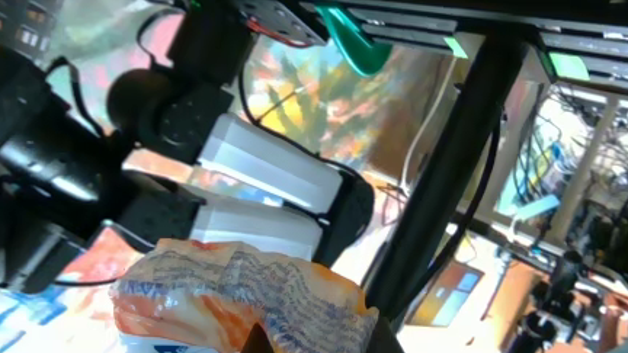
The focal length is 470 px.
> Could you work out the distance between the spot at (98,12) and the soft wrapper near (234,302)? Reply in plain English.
Around 108.8cm.
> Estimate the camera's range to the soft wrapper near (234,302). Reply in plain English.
Roughly 9.0cm.
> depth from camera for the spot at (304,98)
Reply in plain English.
It's roughly 144.9cm from the lens.
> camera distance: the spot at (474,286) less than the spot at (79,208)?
No.
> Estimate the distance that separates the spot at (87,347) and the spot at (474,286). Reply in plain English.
Looks like 236.4cm.
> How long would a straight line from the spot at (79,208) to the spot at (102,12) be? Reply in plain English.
Around 80.6cm.
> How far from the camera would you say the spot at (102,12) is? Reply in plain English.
It's about 101.3cm away.
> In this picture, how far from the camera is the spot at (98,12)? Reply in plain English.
Its depth is about 100.6cm.
